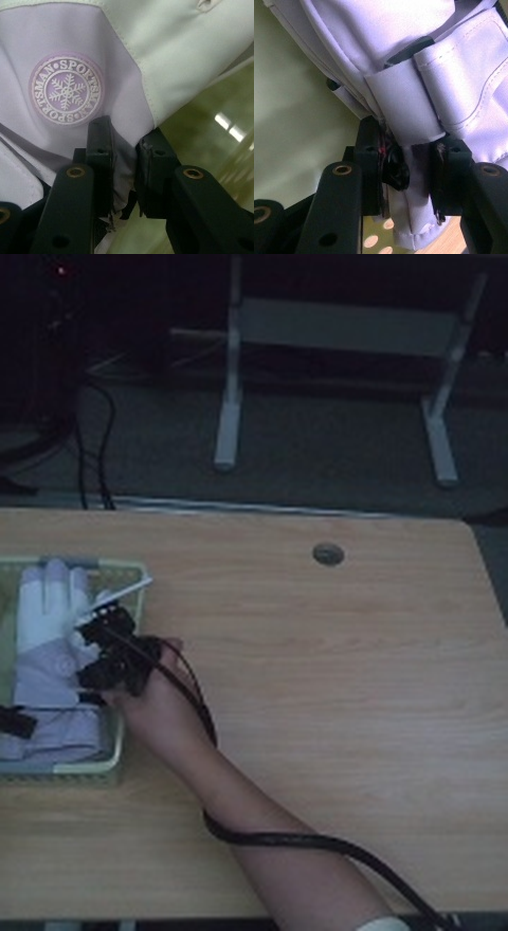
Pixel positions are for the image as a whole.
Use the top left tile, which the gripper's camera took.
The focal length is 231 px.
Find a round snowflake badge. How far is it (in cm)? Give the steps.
Position in the image: (67, 89)
Opposite edges: (31, 90), (101, 90)
Span in pixels = 101 - 31 = 70 px
Actual span: about 2.8 cm
Distance = focal length * actual span / span in pixels = 231 * 2.8 / 70 = 9.2 cm
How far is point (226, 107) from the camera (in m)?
0.155
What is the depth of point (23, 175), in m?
0.084
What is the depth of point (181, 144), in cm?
15.6
